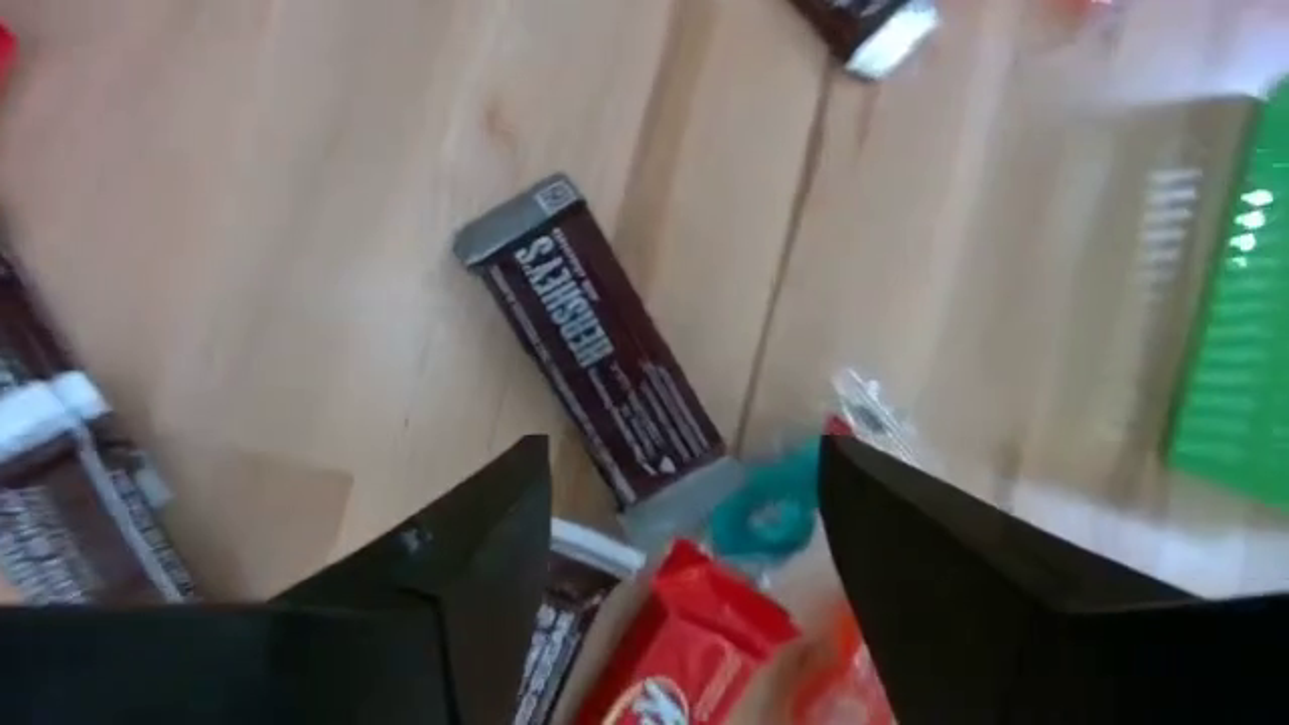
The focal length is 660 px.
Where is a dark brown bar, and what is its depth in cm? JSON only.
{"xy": [595, 367], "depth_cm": 15.3}
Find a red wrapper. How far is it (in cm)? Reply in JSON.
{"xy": [685, 629], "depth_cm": 15.4}
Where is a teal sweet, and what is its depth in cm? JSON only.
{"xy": [776, 502], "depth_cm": 16.4}
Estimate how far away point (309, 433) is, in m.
0.14
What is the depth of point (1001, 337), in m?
0.18
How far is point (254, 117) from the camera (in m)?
0.14
